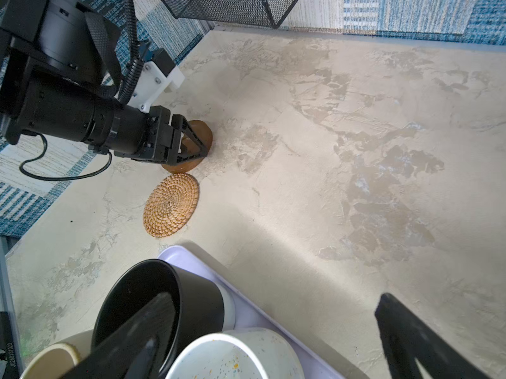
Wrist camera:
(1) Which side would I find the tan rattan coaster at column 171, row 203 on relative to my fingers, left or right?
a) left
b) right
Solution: a
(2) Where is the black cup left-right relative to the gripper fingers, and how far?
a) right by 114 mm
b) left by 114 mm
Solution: b
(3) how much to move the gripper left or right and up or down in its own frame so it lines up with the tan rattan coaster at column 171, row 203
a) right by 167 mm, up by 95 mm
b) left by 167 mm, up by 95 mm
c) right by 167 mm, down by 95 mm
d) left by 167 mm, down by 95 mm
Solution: d
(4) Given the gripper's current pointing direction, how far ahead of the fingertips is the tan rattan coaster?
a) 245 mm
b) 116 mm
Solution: a
